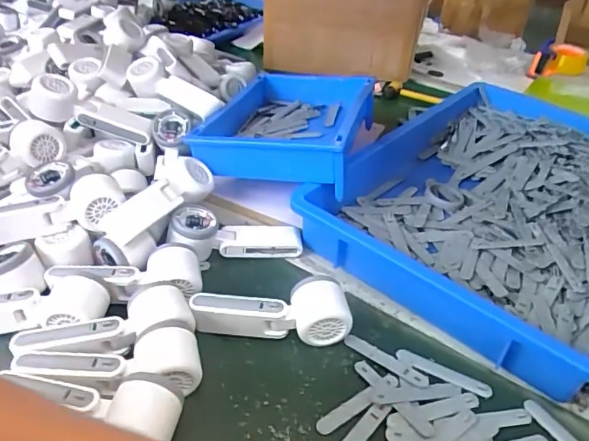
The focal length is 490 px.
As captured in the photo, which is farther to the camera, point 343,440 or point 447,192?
point 447,192

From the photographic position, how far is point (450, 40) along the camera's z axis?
1.367m

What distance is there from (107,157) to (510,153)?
0.640 metres

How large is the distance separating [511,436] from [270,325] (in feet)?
0.821

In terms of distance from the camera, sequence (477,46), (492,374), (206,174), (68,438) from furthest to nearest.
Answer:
(477,46), (206,174), (492,374), (68,438)

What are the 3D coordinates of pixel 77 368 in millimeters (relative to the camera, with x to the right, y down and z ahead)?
(-200, 136, 459)

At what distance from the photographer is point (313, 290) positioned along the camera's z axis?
0.537 m

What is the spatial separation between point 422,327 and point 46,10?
3.609 ft

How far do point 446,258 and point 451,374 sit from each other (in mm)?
170

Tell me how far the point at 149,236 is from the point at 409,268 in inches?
12.04

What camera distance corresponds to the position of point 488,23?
241.9 cm

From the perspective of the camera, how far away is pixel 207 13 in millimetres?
1302

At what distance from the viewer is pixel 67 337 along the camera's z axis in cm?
48.4

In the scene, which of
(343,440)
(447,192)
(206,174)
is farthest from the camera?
(447,192)

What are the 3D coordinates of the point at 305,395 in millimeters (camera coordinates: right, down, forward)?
(10, 171, 494)

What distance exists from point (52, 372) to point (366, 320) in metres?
0.330

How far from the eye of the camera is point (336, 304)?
1.716 feet

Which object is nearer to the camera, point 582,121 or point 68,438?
point 68,438

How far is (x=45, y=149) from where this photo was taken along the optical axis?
0.648 metres

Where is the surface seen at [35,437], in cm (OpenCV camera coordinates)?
(-16.2, 13.5, 31.3)

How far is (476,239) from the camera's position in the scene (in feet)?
2.210

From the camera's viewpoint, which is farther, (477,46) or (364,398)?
(477,46)

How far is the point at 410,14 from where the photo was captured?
40.53 inches
